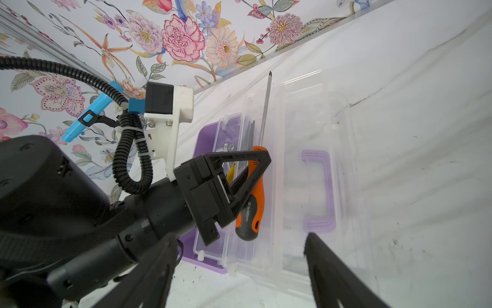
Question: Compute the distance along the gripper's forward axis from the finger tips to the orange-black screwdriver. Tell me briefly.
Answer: 7.3 centimeters or so.

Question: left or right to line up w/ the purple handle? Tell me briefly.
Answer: Right.

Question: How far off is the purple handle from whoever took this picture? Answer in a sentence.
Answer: It's 26.4 centimeters away.

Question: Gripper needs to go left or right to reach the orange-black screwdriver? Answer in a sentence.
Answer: The answer is right.

